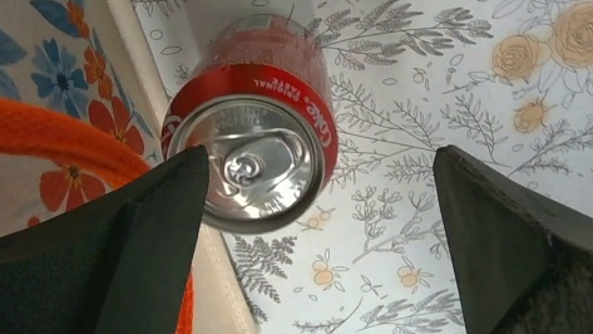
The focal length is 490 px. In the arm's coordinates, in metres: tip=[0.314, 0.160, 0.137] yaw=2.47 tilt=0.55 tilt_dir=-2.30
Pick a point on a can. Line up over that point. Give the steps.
Can: pixel (253, 103)
Spot straight below the gripper: (320, 132)
Offset right in the picture ≈ -0.022 m
Offset up in the picture ≈ 0.012 m
Picture right, in the arm's axes = (cos(yaw), sin(yaw)) = (cos(2.47), sin(2.47)) = (-0.783, 0.622)
Picture up, in the arm's axes = (-sin(yaw), cos(yaw)) = (-0.622, -0.783)
Move = offset right * picture right + offset up * picture up = -0.022 * (-0.783, 0.622) + 0.012 * (-0.622, -0.783) = (0.010, -0.023) m
New position = tip + move = (0.314, 0.160) + (0.010, -0.023) = (0.324, 0.137) m
Distance to move = sqrt(0.010^2 + (-0.023)^2) = 0.025 m
Lined up already (within 0.02 m)? 0.025 >= 0.02, so no
